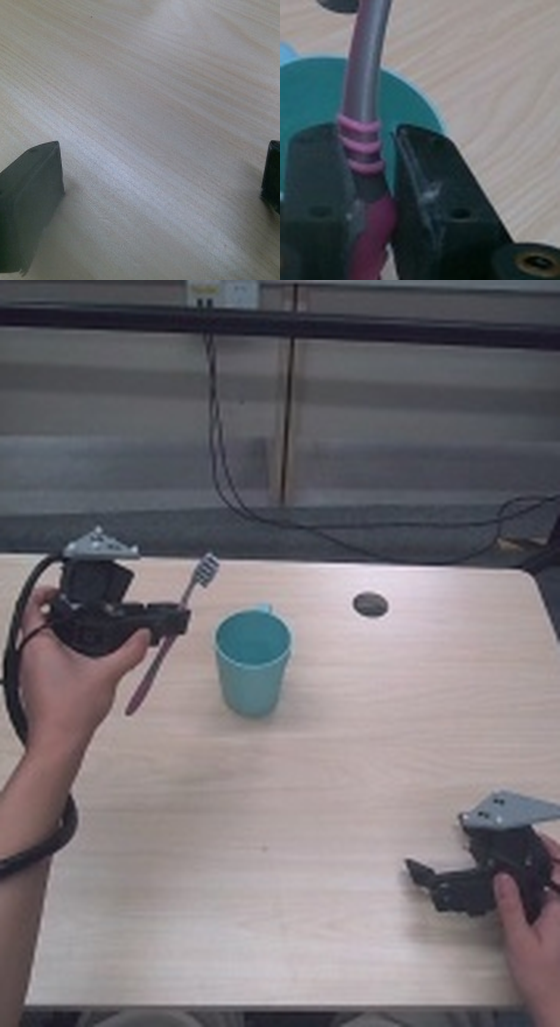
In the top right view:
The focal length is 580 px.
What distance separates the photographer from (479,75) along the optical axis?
17.03 inches

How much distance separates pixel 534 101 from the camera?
430 millimetres

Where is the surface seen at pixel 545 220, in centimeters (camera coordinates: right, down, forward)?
(7.3, 4.8, 36.3)

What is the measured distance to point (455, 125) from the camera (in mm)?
393

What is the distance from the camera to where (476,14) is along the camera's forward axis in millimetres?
479

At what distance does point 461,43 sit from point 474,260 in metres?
0.380

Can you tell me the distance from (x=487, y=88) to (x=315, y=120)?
17.8cm

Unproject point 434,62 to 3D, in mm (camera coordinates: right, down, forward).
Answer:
(9, -57, 428)

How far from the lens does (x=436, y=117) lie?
24.9 centimetres

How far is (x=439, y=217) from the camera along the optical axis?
0.266 ft

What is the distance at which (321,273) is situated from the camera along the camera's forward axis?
78 millimetres

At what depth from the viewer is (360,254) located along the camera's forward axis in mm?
97

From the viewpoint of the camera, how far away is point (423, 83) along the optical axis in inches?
16.19

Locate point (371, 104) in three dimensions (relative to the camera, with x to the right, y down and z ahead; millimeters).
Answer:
(-9, -6, 100)

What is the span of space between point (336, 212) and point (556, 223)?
0.302 meters
